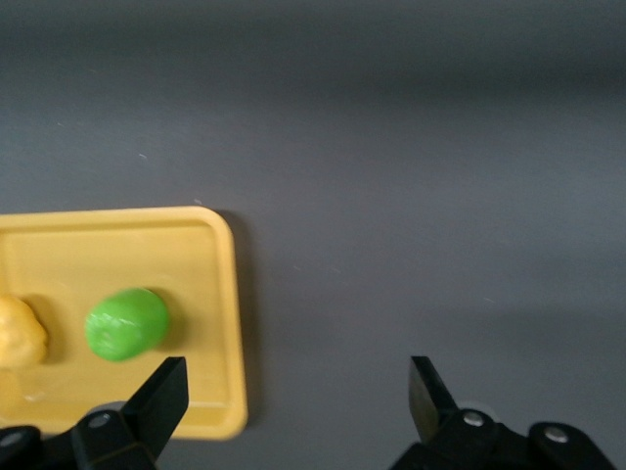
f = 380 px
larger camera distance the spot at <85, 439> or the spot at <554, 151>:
spot at <554, 151>
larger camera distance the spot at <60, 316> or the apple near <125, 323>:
spot at <60, 316>
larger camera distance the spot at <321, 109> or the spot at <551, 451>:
spot at <321, 109>
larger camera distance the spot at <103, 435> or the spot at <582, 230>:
spot at <582, 230>
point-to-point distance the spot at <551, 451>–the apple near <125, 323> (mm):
385
